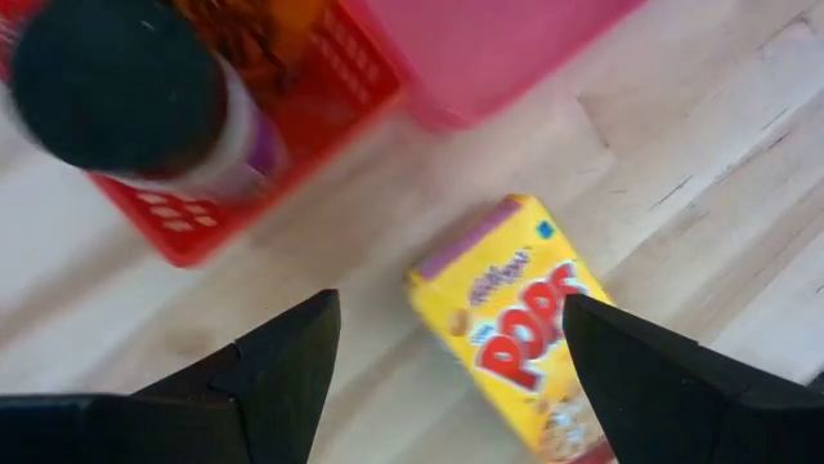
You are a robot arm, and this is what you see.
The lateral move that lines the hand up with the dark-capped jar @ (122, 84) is 7.6cm to the left.
